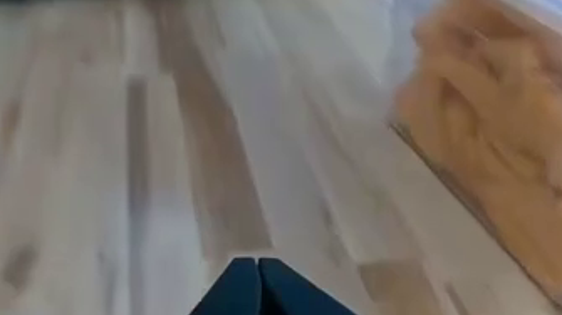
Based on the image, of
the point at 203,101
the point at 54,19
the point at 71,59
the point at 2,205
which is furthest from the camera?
the point at 54,19

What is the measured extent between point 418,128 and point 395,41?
66mm

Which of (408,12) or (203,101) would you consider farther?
(203,101)

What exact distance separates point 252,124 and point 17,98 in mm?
210

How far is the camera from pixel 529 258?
12.88 inches

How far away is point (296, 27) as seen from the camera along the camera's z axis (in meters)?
0.590

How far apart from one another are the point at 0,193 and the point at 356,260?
0.242 meters

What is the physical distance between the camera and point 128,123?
0.432 m

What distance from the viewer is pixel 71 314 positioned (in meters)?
0.281

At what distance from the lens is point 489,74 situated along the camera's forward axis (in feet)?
1.091

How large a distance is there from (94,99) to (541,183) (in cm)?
34.0

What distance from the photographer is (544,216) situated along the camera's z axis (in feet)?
1.026

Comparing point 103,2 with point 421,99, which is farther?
point 103,2

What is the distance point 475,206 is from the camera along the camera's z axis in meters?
0.368

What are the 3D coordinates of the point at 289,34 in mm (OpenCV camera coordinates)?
(6, -127, 578)

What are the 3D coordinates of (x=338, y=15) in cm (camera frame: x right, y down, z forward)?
(6.0, -15.4, 61.8)

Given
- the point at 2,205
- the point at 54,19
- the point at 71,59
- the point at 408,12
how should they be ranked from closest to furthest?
the point at 2,205
the point at 408,12
the point at 71,59
the point at 54,19

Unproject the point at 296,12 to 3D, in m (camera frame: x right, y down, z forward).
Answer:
(0.014, -0.161, 0.623)

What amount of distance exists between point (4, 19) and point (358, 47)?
1.282 feet

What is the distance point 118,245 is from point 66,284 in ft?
0.131

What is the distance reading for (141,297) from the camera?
0.294 meters

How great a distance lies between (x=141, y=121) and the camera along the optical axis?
0.433m
